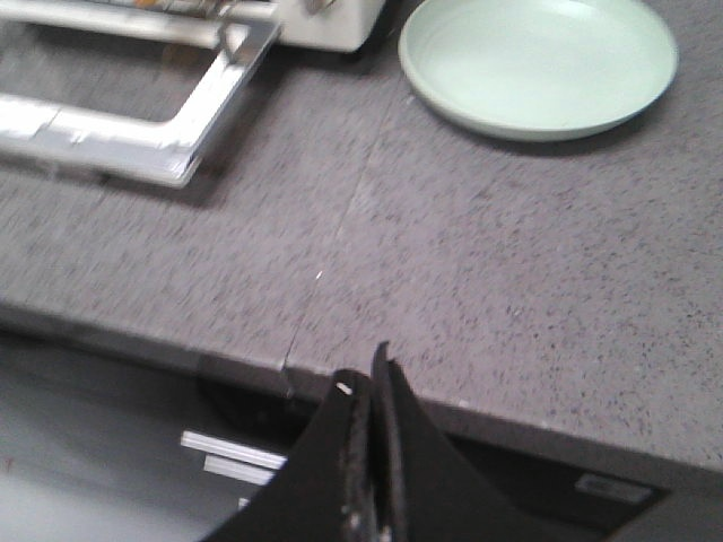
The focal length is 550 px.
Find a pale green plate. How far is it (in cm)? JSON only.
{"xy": [523, 70], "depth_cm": 43.7}
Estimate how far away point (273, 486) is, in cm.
7.3
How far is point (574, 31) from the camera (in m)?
0.458
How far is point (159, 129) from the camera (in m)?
0.368
